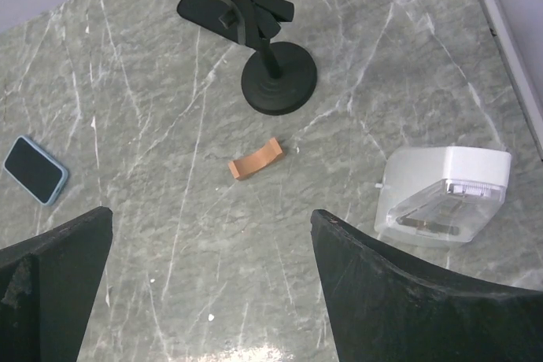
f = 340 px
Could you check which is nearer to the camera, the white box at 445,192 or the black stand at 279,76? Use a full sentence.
Of the white box at 445,192 and the black stand at 279,76, the lower depth value goes to the white box.
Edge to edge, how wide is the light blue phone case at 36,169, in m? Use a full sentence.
To grasp the light blue phone case at 36,169, the gripper must open about 0.083 m.
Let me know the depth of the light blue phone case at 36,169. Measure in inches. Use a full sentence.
Along the camera's viewing axis, the light blue phone case at 36,169 is 24.7 in out.
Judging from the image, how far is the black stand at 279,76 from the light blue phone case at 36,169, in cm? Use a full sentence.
A straight line from the black stand at 279,76 to the light blue phone case at 36,169 would be 46.7 cm long.
